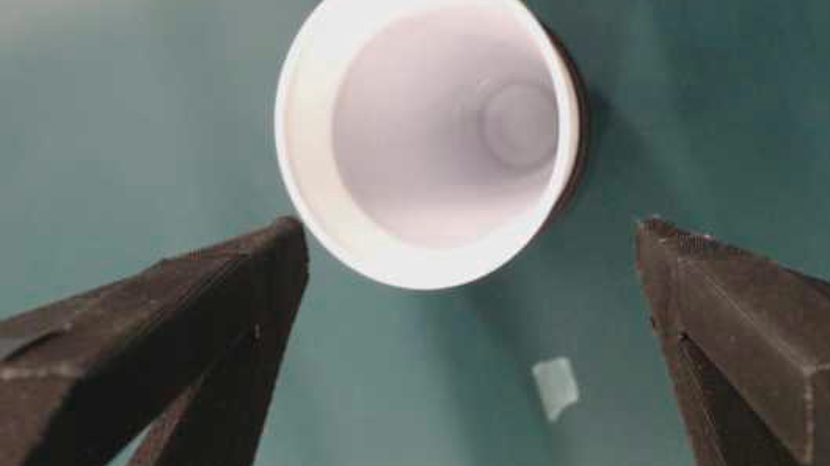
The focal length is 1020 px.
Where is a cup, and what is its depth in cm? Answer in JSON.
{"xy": [430, 112], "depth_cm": 30.6}
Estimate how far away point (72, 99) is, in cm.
35.6
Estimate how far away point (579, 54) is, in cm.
33.2
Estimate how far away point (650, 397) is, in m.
0.332
